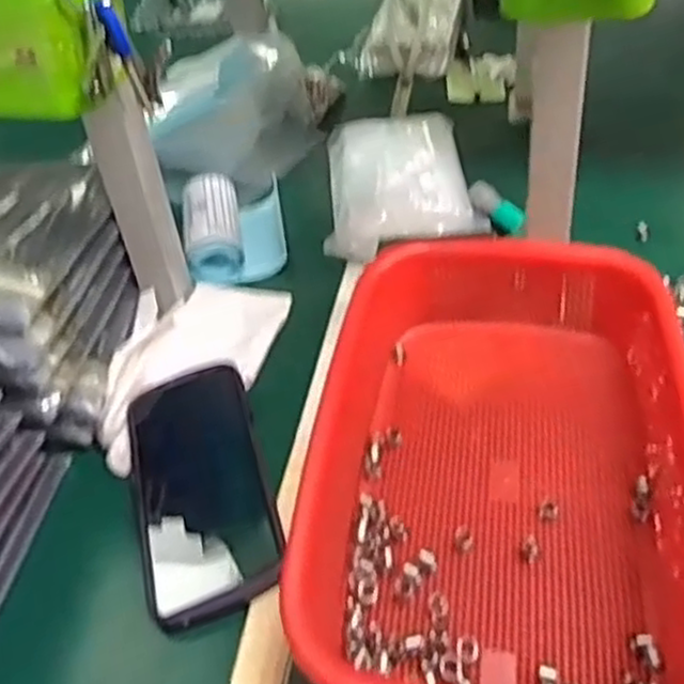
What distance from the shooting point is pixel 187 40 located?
1.05m

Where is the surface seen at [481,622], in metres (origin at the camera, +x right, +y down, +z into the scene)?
(0.076, 0.141, 0.432)

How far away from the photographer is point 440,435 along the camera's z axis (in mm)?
509

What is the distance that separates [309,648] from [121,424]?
24.1cm

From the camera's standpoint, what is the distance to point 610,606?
428 millimetres

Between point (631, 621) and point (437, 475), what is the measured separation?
0.425 ft

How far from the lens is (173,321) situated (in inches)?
24.72

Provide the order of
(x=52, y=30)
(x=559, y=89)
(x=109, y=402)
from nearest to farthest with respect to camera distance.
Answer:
1. (x=52, y=30)
2. (x=559, y=89)
3. (x=109, y=402)

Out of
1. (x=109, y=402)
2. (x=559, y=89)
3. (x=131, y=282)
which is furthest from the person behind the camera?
(x=131, y=282)

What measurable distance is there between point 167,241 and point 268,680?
1.023 feet

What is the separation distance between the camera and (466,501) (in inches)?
18.61

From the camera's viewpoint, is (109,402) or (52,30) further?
(109,402)

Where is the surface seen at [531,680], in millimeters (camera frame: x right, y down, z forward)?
(97, 162, 414)

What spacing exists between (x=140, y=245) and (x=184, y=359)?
3.69 inches

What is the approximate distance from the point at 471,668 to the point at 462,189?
1.272 feet

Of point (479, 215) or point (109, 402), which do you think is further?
point (479, 215)

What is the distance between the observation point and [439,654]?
0.42m

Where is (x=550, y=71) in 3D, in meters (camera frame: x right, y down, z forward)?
(0.127, -0.165, 0.427)

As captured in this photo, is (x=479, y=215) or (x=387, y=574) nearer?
(x=387, y=574)

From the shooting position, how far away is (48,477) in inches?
21.20

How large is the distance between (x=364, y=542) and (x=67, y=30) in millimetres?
324

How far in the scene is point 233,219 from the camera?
0.68m

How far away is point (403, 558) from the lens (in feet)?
1.49
